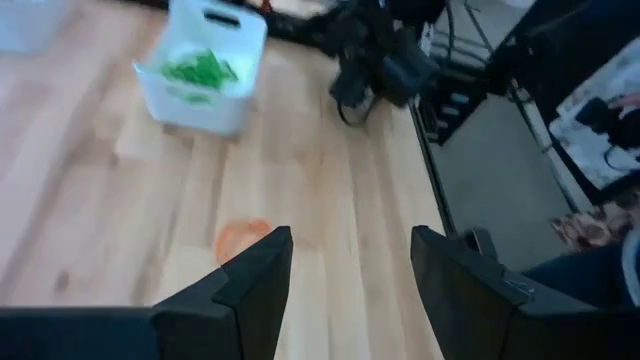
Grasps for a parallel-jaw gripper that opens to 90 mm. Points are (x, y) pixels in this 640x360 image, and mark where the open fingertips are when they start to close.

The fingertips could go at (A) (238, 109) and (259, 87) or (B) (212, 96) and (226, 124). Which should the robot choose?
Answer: B

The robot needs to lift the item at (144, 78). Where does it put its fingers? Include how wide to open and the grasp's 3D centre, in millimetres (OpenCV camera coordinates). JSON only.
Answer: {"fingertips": [[231, 88], [270, 88]], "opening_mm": 55, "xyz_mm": [-99, -132, 450]}

